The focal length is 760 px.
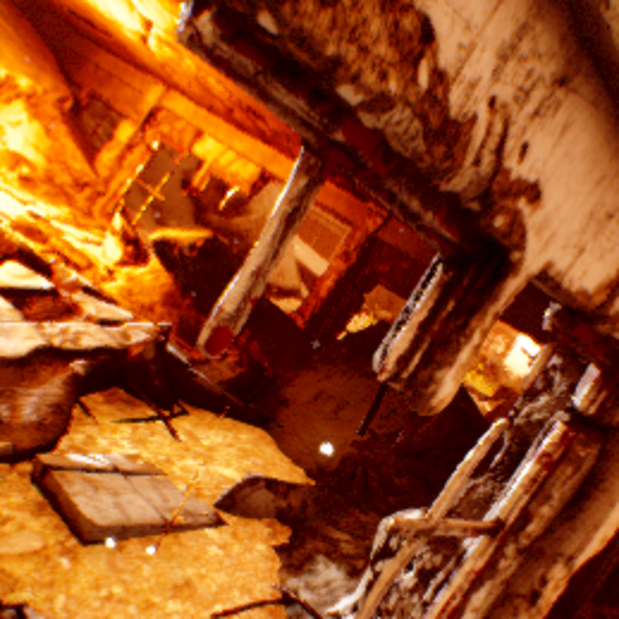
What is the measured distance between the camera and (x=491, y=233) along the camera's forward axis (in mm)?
1625

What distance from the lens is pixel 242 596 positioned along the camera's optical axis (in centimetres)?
435

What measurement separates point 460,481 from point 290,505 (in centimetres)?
311

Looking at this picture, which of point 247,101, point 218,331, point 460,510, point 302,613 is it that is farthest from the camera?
point 247,101

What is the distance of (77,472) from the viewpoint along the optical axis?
4.53m

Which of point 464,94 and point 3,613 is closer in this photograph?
point 464,94

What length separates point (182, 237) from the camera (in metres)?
8.14

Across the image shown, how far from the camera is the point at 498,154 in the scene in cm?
148

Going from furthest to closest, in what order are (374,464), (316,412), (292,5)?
1. (316,412)
2. (374,464)
3. (292,5)

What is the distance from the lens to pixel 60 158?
1286 cm

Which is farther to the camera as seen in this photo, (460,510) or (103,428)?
(103,428)

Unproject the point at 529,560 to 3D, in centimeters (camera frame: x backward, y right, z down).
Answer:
(-303, 93, 106)

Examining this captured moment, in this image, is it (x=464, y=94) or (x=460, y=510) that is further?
(x=460, y=510)

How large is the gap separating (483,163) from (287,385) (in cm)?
608

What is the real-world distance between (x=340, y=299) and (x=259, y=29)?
9.08 meters

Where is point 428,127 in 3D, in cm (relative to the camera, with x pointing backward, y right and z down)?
(-131, 20, -29)

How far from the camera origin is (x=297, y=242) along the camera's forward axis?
79.3 ft

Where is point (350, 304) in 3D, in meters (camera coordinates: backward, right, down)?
(-10.04, 0.56, 0.00)

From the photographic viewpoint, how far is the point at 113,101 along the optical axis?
1392 cm

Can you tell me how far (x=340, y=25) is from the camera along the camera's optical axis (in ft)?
3.57

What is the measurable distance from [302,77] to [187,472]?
4.48 meters

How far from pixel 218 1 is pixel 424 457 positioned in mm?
5779

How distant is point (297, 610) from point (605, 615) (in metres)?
2.18
